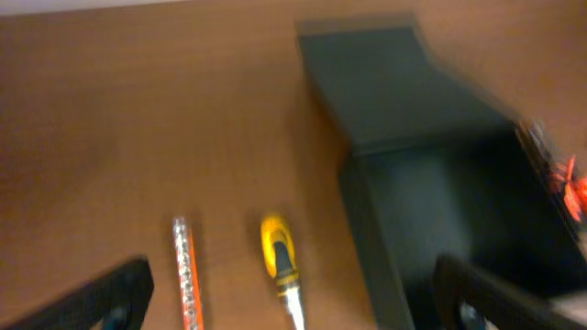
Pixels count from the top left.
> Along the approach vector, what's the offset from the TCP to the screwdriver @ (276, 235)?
17.5 centimetres
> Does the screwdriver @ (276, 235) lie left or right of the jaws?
left
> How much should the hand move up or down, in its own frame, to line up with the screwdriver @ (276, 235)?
down by 12.8 centimetres
